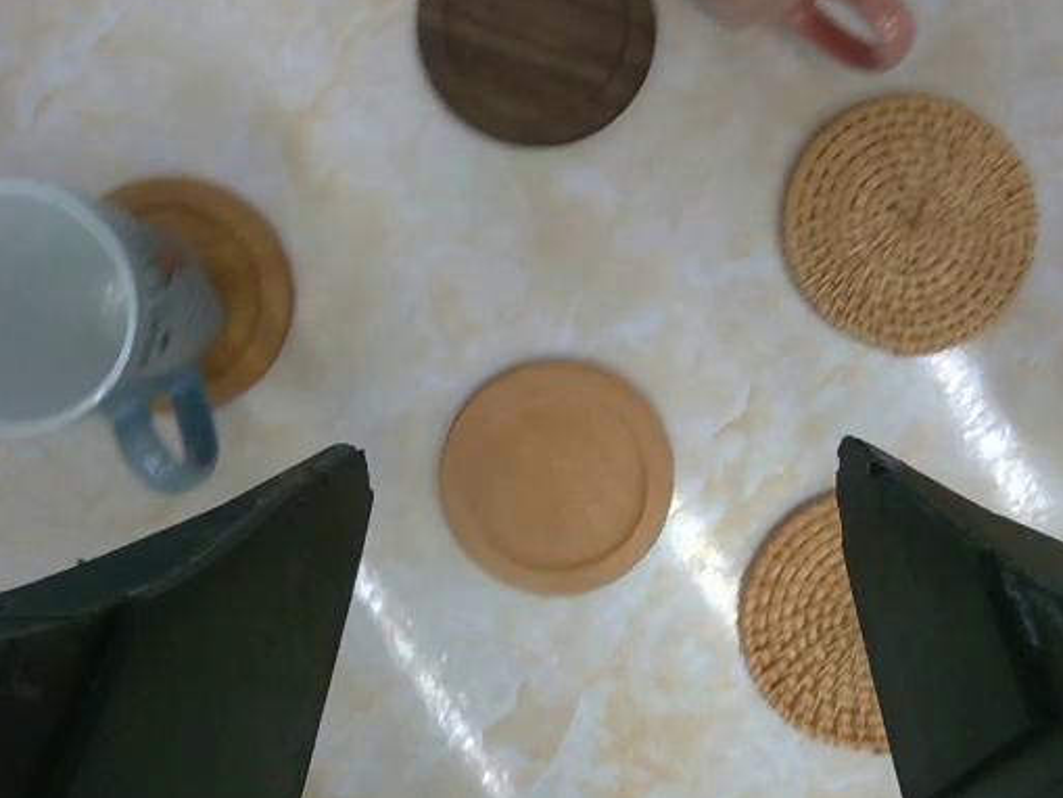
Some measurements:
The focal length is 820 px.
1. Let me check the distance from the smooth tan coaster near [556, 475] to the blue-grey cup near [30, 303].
about 19.3cm
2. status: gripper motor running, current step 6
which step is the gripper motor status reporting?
it's reporting step 6.
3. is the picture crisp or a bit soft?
it's a bit soft and blurry overall.
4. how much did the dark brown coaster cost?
can't tell from the photo
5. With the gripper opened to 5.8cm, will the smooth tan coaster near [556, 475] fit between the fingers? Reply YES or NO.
NO
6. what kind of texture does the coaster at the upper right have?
woven, in a spiral of rings
